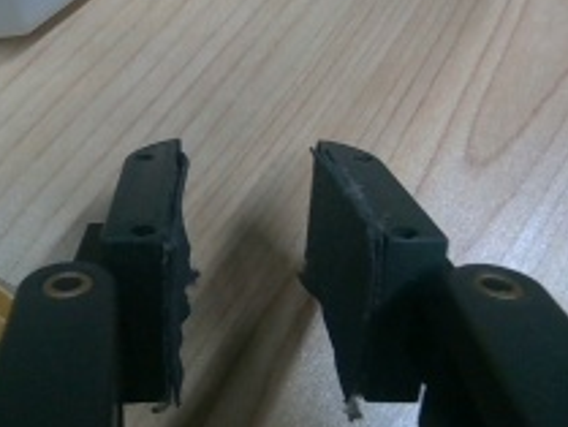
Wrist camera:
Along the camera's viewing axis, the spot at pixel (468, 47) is 5.6 inches out.
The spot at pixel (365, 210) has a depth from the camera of 3.1 inches.
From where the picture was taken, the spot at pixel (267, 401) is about 4.1 inches away.
